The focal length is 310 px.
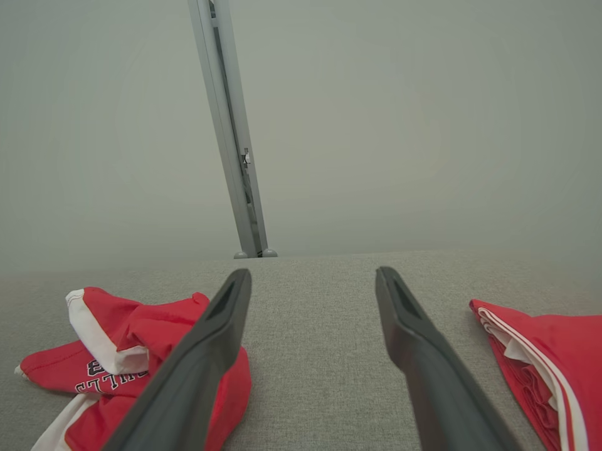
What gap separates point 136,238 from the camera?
85.1cm

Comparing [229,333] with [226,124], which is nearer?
[229,333]

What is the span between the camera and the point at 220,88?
0.686 meters

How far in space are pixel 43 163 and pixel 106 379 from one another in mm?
777

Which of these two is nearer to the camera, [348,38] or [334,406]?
[334,406]

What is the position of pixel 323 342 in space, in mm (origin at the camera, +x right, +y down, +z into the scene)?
(22, 119, 305)

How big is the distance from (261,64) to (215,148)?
0.674ft

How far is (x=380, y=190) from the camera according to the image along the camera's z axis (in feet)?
2.393

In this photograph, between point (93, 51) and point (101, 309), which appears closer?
point (101, 309)

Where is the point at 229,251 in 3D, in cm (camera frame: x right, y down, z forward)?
(-19.4, 7.1, 83.5)

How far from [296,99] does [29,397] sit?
0.638 m

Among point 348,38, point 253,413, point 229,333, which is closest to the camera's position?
point 229,333

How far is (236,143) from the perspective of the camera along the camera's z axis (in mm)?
741

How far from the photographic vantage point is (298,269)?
0.468 metres

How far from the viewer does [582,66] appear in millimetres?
575

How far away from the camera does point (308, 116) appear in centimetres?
68.9

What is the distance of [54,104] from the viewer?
2.390 ft

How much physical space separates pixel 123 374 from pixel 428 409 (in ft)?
0.922

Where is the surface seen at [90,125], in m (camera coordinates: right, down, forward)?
(-0.489, -0.232, 0.740)

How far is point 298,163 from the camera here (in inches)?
28.89

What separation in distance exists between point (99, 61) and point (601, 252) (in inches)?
48.20

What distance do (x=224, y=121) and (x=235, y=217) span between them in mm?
227

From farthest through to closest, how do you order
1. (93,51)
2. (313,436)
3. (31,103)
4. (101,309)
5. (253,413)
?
(31,103), (93,51), (101,309), (253,413), (313,436)
